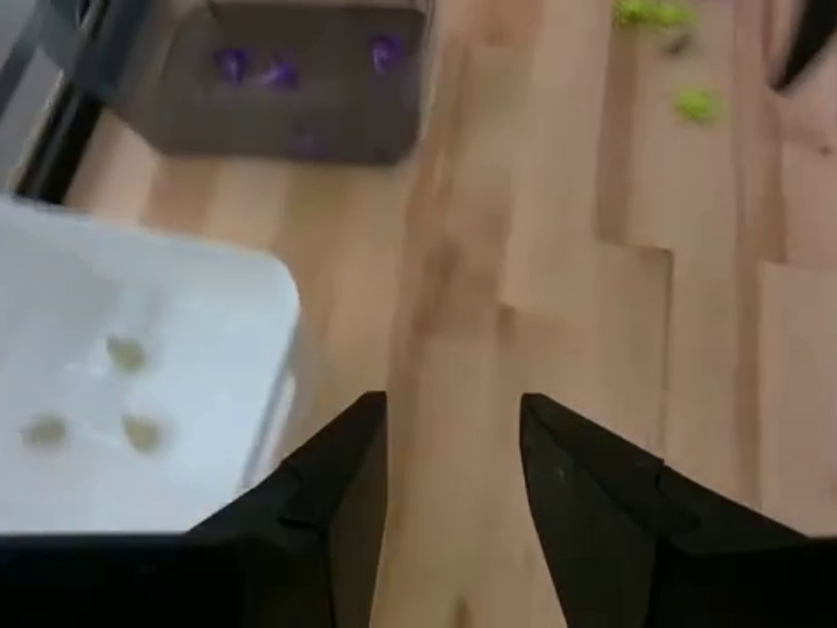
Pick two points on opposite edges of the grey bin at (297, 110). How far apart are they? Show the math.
Physical span ≈ 18.1 cm
Opposite edges: (72, 81), (421, 81)
Span in pixels = 421 - 72 = 349 px
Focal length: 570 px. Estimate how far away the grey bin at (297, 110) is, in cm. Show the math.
Depth = focal length · physical span / span in pixels = 570 · 18.1 / 349 = 29.6 cm
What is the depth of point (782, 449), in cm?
26.4
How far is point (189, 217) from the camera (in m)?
0.334
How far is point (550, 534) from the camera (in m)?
0.089
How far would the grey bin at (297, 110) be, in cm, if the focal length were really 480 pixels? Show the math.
Depth = focal length · physical span / span in pixels = 480 · 18.1 / 349 = 24.9 cm
